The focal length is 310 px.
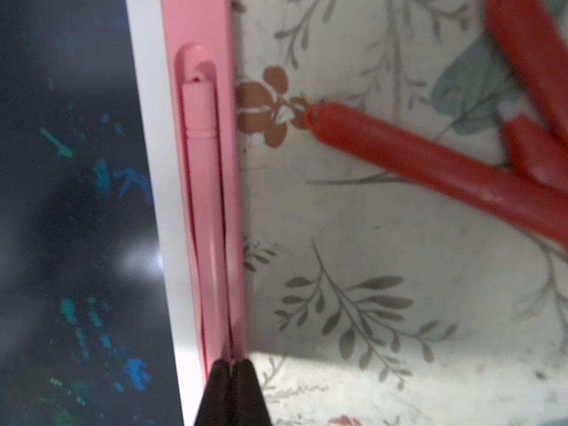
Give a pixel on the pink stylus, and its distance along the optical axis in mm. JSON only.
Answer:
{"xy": [205, 199], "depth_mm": 80}

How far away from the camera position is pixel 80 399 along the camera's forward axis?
0.366 feet

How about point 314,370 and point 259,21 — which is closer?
point 259,21

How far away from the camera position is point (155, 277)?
91 mm

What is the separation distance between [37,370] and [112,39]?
117 mm

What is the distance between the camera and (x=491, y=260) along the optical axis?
0.09 meters

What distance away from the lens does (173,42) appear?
0.07 m

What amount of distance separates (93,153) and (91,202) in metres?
0.01

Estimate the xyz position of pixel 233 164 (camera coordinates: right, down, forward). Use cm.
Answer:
(-1.4, -1.2, 7.9)

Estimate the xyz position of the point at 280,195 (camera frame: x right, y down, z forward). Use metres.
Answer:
(-0.002, -0.005, 0.086)

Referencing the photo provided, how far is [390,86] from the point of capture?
7.5 cm

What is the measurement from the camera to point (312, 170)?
83 millimetres

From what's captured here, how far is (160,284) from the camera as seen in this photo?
0.09 metres

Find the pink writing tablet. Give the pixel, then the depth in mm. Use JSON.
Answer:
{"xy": [146, 123], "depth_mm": 75}

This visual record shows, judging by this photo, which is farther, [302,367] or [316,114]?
[302,367]

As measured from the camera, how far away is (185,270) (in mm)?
90

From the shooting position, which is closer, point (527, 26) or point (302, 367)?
point (527, 26)

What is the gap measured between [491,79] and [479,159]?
1.7 cm

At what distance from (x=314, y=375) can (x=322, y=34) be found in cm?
9.5
